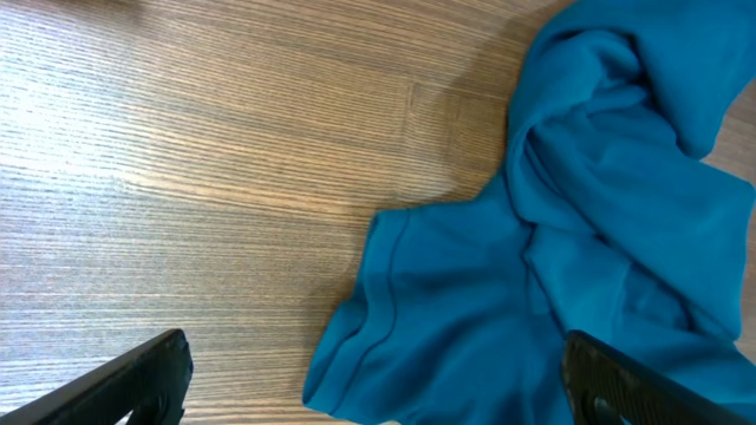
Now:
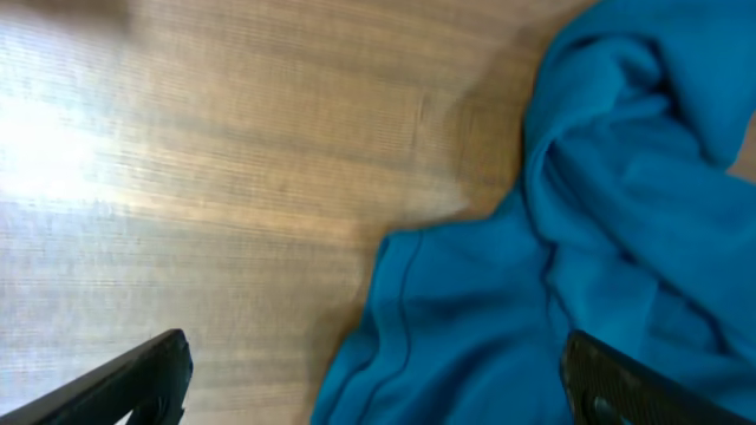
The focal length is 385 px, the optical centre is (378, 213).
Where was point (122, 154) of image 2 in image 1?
[134, 136]
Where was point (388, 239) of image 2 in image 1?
[377, 217]
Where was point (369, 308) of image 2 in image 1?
[360, 281]
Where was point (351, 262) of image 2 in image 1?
[344, 239]
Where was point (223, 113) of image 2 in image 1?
[227, 100]
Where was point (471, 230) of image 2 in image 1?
[456, 211]
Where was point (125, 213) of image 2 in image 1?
[138, 190]
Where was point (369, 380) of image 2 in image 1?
[359, 346]
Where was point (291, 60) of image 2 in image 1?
[289, 50]
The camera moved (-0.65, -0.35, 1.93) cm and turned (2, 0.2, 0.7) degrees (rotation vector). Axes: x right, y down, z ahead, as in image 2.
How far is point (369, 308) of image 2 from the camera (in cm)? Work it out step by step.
Same point in image 1: (360, 281)
Lens distortion: small
With the camera's turn undone = (360, 281) rotated by (-2, -0.2, -0.7) degrees = (359, 295)
Parallax in y = 295 - 308 = -13 px
Pixels from centre = 295 - 213 = 82 px
Depth = (focal length * move down - pixels from centre * move ahead) / parallax = (385 * (-0.35) - 82 * 1.93) / (-13) = (-134.75 - 158.26) / (-13) = -293.01 / (-13) = 22.5 cm
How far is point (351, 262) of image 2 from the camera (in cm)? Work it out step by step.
Same point in image 1: (344, 239)
Lens distortion: small
With the camera's turn undone = (344, 239) rotated by (-2, -0.2, -0.7) degrees = (343, 253)
Parallax in y = 253 - 262 = -9 px, too small to triangulate
Depth by eye: about 23.1 cm
